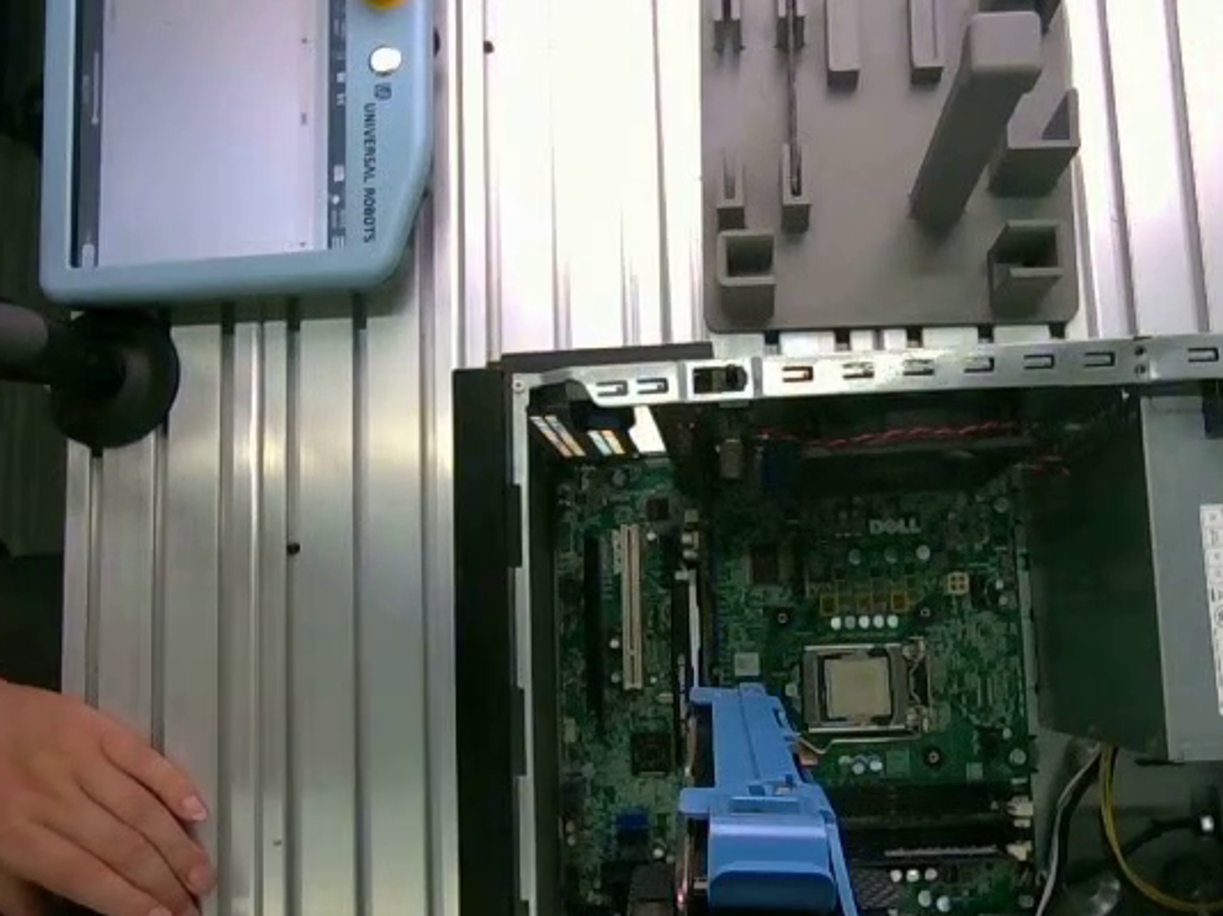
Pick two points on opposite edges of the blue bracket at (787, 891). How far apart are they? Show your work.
Real size ≈ 2.1 cm
Endpoints: (708, 899), (849, 885)
Apparent size = √((849 − 708)² + (899 − 885)²) = 142 px
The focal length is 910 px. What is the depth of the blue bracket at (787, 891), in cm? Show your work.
Distance from the camera = focal length × real size / apparent size = 910 × 2.1 / 142 = 13.5 cm
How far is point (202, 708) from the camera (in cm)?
51.5
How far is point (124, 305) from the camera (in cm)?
52.4
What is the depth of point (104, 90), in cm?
52.0
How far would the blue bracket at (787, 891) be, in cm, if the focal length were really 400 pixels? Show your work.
Distance from the camera = focal length × real size / apparent size = 400 × 2.1 / 142 = 5.9 cm
